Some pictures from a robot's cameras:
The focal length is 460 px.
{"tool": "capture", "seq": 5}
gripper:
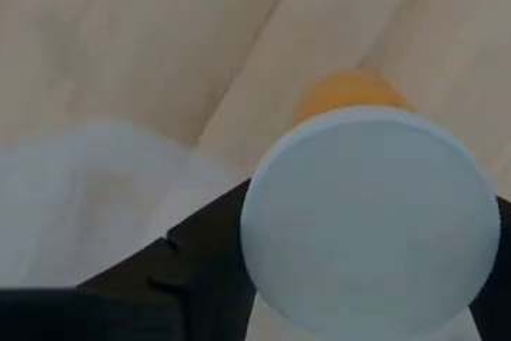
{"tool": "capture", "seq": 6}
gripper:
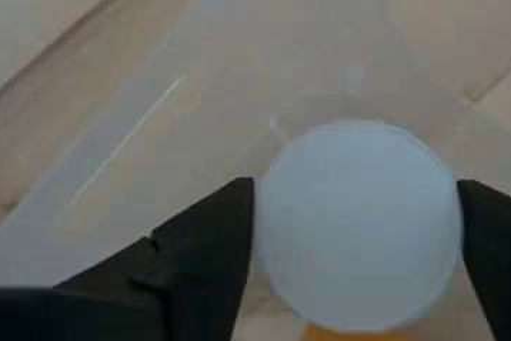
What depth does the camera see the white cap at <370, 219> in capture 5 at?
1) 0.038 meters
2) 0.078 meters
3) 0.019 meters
2)
